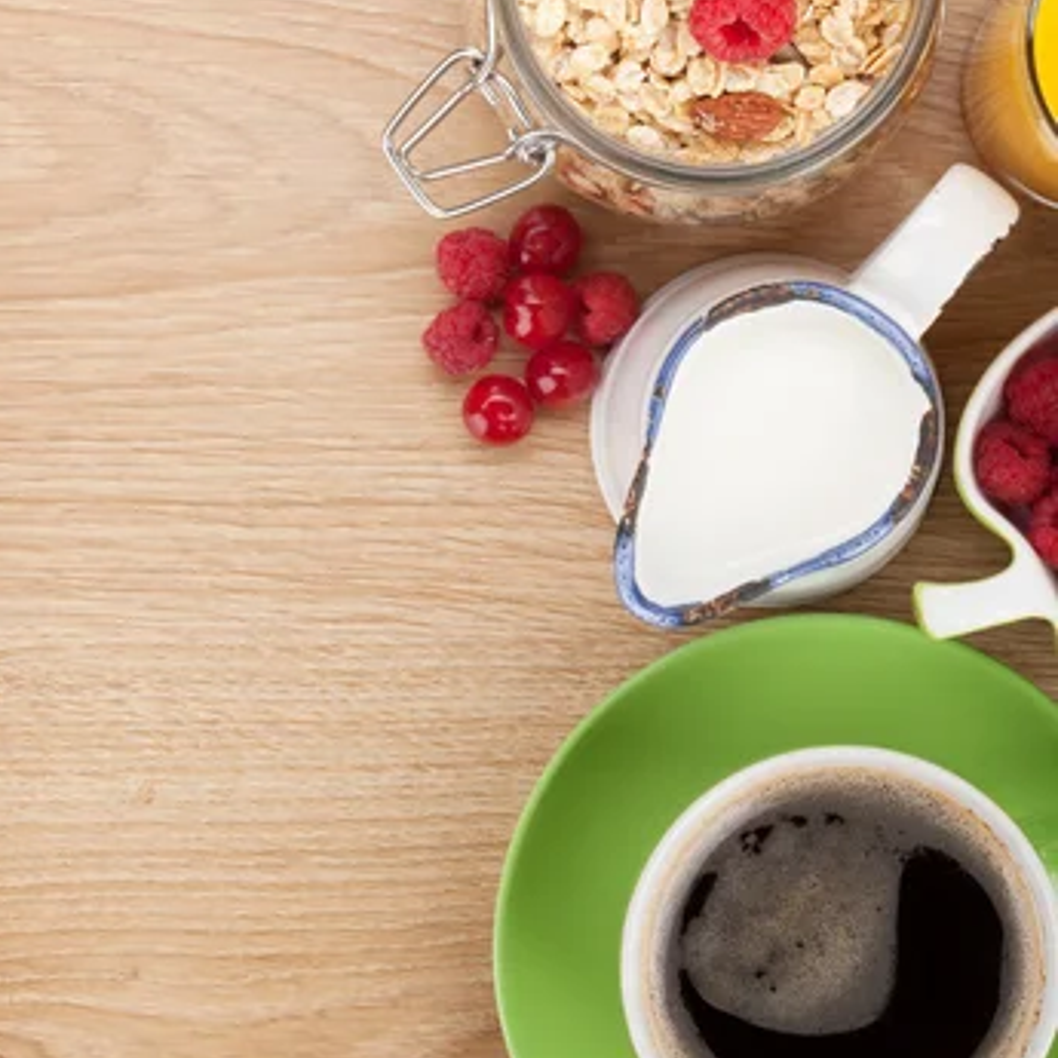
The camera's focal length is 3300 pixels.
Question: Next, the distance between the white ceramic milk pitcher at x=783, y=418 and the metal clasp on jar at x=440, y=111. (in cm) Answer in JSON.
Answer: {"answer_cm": 10.1}

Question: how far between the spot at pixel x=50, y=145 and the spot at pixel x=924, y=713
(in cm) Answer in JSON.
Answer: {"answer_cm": 22.7}

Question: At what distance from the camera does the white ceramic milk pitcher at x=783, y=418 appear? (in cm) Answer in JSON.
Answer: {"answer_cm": 68.3}

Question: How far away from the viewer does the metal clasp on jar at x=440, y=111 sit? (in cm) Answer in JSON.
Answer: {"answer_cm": 71.2}

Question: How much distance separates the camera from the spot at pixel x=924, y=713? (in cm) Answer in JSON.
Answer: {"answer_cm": 69.9}

